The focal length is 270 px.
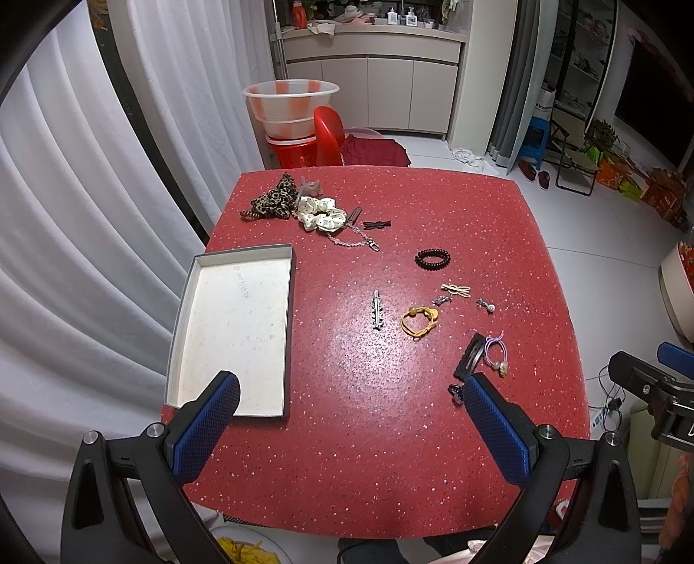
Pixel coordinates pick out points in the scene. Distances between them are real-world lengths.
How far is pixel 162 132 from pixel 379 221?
0.615m

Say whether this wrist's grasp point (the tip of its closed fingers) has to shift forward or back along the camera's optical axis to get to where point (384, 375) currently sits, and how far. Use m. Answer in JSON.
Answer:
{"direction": "forward", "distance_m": 0.244}

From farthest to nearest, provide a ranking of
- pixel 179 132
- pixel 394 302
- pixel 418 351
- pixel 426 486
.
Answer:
1. pixel 179 132
2. pixel 394 302
3. pixel 418 351
4. pixel 426 486

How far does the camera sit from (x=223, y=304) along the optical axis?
439 mm

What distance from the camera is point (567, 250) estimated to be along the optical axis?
117.6 cm

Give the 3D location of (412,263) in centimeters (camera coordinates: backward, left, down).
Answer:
(-46.7, -11.2, -5.9)

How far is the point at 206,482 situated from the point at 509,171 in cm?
211.4

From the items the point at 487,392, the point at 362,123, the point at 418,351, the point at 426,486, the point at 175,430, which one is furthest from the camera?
the point at 362,123

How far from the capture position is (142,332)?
1.587 feet

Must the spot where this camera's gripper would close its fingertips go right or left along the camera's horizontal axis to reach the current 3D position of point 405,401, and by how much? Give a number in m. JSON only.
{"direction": "right", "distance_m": 0.080}

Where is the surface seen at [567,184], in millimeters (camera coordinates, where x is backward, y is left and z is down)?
(-1458, -1732, -887)

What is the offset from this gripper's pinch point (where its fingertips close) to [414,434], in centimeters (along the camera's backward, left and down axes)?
(-19.9, -9.0, 15.8)

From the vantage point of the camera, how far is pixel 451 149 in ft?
5.248

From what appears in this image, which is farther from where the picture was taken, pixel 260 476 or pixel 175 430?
pixel 260 476

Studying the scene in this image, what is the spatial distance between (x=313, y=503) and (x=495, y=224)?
620mm

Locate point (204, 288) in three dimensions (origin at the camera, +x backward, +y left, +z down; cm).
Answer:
(-45.9, 27.7, -1.5)

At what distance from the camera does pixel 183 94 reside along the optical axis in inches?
18.47

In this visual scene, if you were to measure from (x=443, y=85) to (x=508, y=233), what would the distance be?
1463mm

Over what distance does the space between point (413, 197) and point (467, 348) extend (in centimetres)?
34.8

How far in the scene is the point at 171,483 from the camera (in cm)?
4.4

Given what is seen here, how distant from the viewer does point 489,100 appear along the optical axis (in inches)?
46.50

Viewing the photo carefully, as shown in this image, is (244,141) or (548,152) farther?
(548,152)

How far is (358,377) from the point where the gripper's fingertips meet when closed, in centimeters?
25.9

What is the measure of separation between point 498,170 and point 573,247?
2.387 ft

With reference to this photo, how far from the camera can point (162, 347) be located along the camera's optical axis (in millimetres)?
552

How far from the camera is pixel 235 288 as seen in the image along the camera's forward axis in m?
0.454

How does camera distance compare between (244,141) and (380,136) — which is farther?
(380,136)
